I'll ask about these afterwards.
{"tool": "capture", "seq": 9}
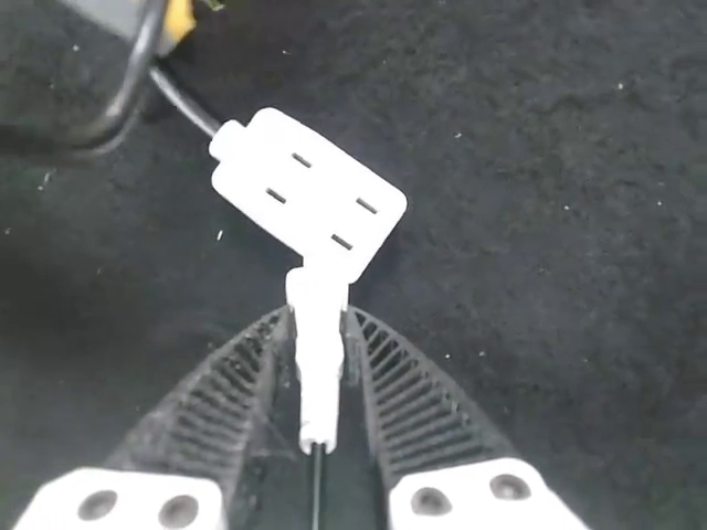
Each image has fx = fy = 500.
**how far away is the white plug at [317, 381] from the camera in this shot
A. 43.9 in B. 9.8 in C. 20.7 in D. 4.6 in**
D.

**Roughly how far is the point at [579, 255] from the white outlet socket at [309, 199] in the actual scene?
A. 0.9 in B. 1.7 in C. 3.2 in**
C.

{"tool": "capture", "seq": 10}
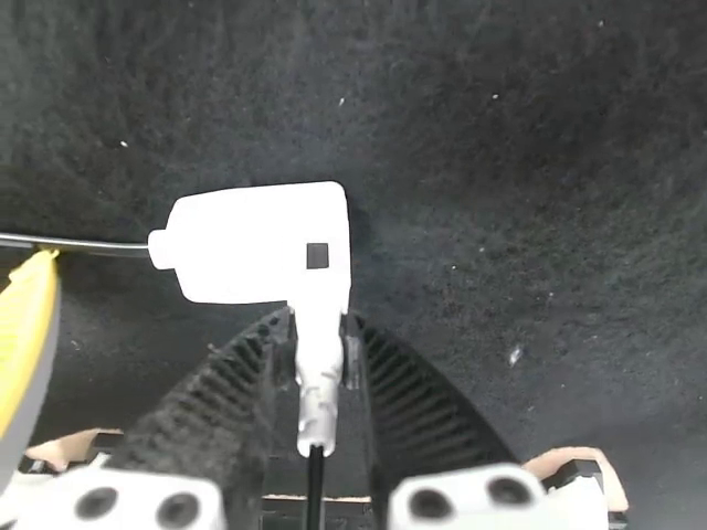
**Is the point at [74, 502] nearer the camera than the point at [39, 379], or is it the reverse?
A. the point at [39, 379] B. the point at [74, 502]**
B.

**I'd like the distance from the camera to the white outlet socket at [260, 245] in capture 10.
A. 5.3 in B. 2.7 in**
A.

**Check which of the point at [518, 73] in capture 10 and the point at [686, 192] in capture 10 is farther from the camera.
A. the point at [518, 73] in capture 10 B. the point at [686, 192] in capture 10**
B.

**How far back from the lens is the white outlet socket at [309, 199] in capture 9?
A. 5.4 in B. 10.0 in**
A.

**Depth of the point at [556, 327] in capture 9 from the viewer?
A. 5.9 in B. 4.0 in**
A.

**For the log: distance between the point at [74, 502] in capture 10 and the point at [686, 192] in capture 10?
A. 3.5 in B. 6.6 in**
B.

